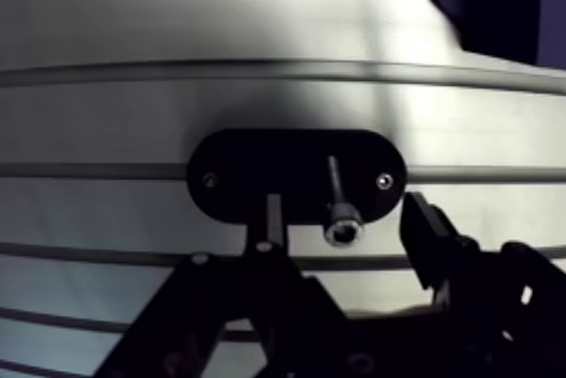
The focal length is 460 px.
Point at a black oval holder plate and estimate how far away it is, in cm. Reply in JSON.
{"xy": [252, 163], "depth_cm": 20.9}
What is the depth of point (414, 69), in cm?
21.0
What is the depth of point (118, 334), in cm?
25.6
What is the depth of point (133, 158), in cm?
22.0
